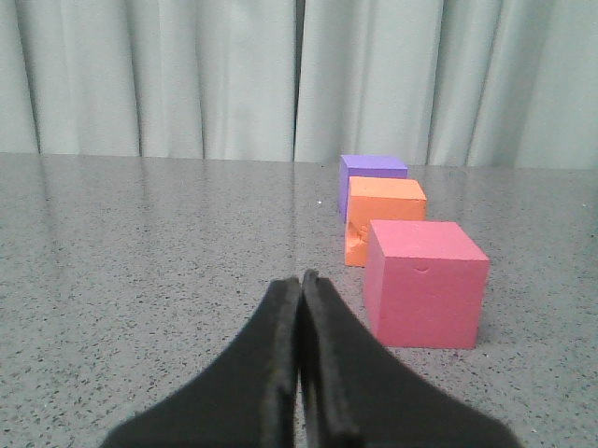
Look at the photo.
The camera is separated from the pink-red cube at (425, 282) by 260 millimetres.
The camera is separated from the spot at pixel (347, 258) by 373 millimetres.
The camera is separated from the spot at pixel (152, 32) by 655 millimetres.
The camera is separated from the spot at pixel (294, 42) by 664 millimetres.
